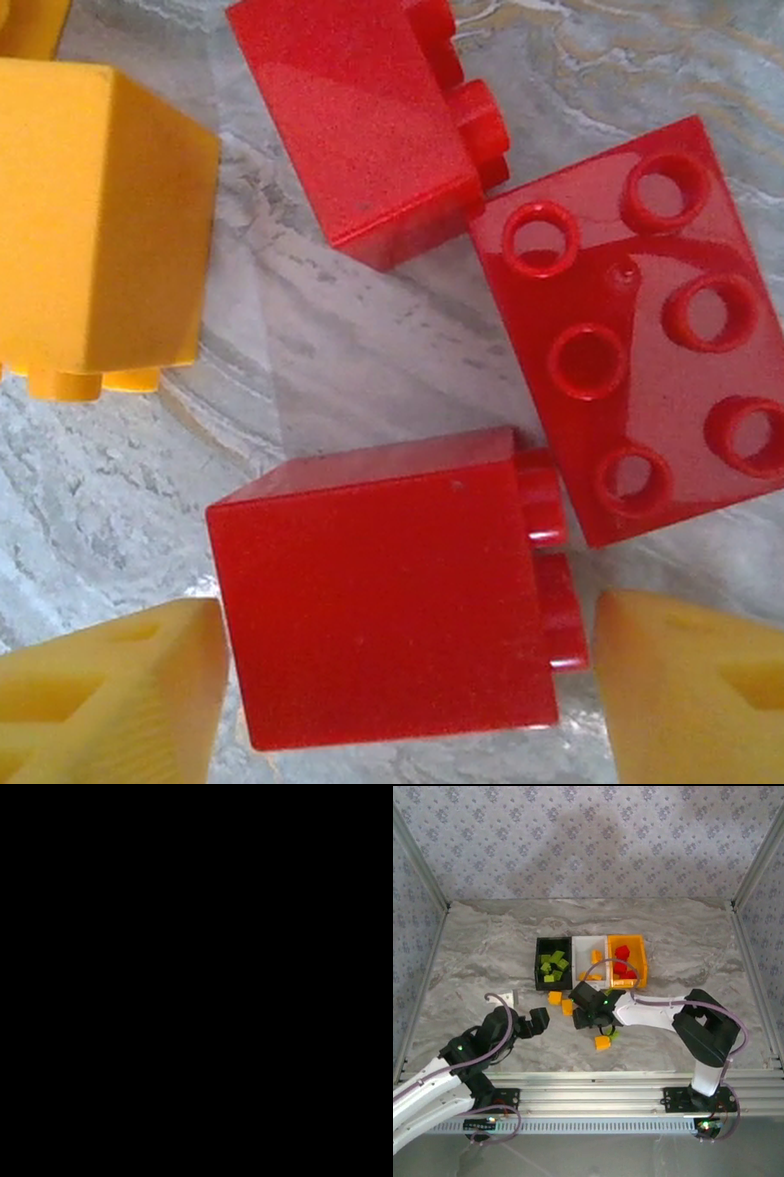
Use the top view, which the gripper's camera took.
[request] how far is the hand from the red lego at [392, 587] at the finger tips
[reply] roughly 1.8 centimeters
